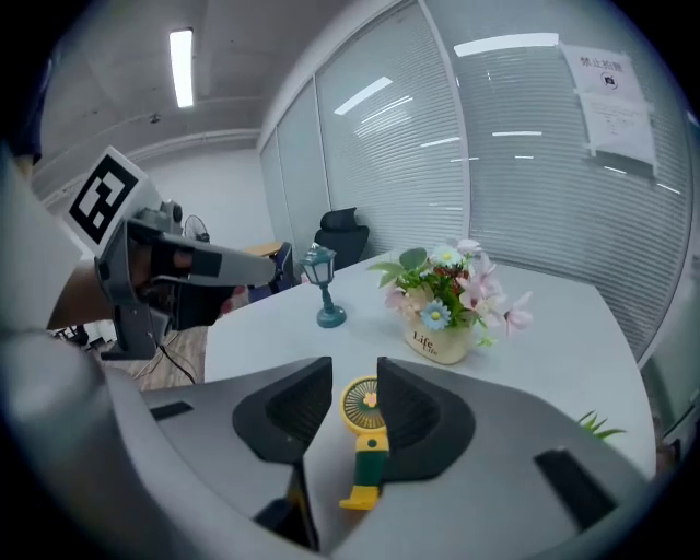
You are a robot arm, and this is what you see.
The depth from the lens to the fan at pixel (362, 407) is 16.5cm.
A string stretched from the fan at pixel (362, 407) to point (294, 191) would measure 224.6cm.
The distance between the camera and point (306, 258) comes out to 31.6cm.
